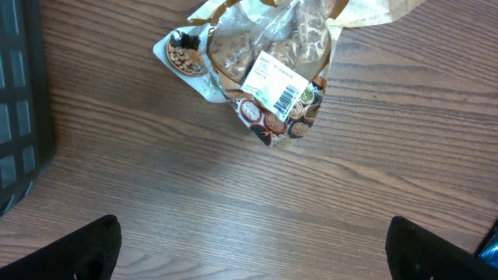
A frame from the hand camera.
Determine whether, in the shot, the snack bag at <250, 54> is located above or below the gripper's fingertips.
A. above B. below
A
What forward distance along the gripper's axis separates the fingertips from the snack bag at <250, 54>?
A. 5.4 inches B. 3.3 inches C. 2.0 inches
A
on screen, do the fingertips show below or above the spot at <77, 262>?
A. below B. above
B
